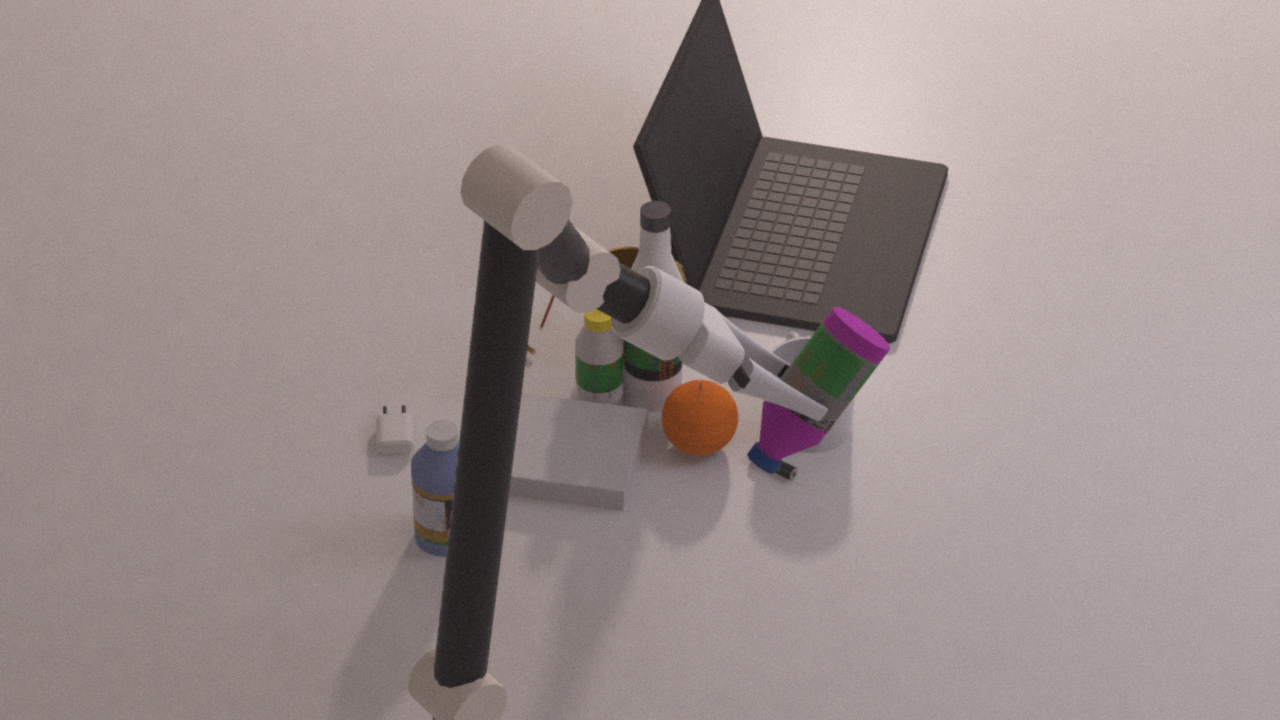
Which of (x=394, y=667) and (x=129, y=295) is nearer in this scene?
(x=394, y=667)

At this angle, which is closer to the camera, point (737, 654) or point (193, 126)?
point (737, 654)

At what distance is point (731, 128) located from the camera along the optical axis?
10.383 ft

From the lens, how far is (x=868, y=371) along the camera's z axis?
8.203 feet

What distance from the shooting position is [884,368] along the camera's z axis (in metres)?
2.95

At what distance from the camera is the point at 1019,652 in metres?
2.62

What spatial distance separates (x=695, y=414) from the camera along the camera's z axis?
9.160 feet

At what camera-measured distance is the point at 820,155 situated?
10.599 feet

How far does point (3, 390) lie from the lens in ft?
9.54

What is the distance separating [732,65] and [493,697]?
1.03m

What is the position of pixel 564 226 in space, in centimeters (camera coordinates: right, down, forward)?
(-5.7, -10.1, 214.7)

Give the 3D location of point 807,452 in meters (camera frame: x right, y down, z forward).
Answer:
(0.167, 0.092, 2.842)

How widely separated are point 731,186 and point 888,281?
22.2cm

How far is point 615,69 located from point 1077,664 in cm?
108.6

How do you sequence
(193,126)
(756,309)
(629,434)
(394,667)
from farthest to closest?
(193,126) > (756,309) > (629,434) > (394,667)

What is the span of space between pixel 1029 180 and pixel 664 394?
58.6 centimetres

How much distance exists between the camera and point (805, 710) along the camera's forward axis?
8.410 feet
